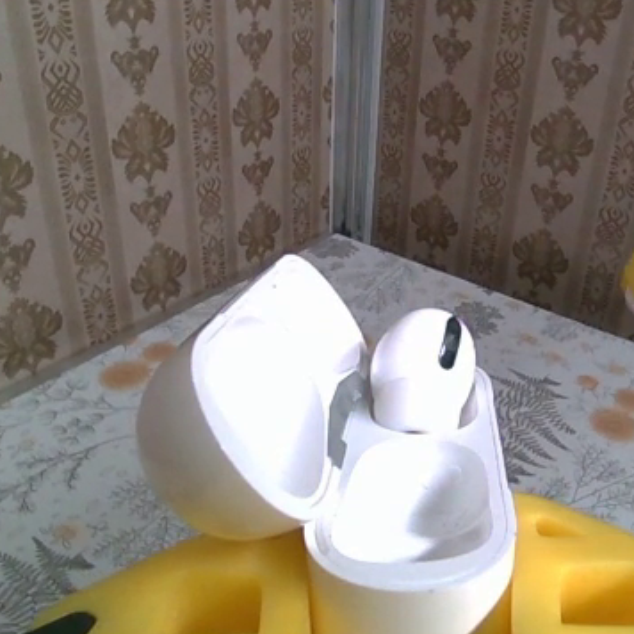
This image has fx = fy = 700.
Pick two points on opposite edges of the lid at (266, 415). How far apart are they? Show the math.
True size ~ 2.0 cm
Opposite edges: (196, 334), (325, 483)
Size in the image = sqrt((325 - 196)**2 + (483 - 334)**2) = 197 px
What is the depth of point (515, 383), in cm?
60.9
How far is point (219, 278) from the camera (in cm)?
76.5
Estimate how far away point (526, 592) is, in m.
0.065
